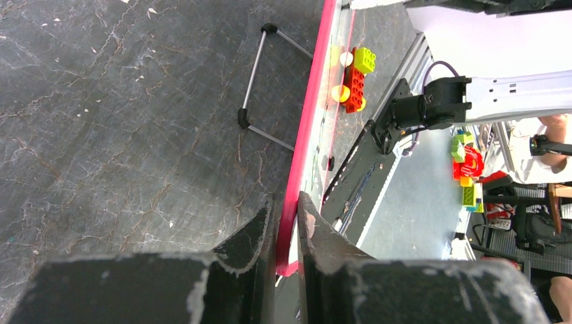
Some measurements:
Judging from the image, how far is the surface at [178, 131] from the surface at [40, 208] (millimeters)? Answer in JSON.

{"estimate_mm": 133}

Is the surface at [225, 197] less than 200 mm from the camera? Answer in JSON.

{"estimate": false}

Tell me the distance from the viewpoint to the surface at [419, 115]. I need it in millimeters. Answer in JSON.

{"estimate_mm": 569}

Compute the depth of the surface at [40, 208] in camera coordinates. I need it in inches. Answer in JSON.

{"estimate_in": 9.1}

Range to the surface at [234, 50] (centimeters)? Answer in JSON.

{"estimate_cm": 36.5}

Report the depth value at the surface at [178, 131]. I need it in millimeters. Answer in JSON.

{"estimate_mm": 311}

